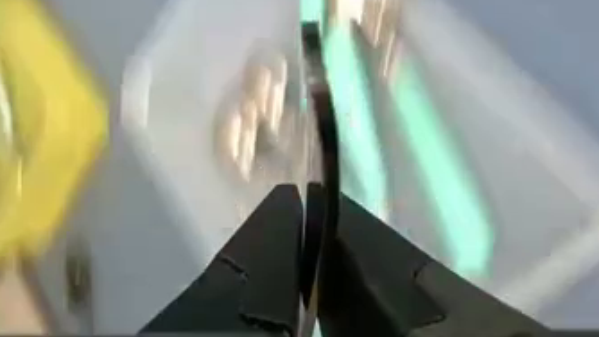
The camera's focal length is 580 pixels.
does point (524, 185) sit further than 60 cm away from the lens
No.

i need the depth for point (196, 158)
I need it in centimeters. Leave out the unit.
44.4

How far back from the lens is point (393, 31) in centimeters? Leave out the unit.
34.3

What's the camera depth reading for point (51, 81) in centimeters? Leave out the unit.
50.9

Compare point (171, 110) with point (458, 171): which one is closer to the camera?
point (458, 171)

how far is point (388, 110) from point (196, 158) in real life
I need it in centimeters. Leave out the unit.
16.6

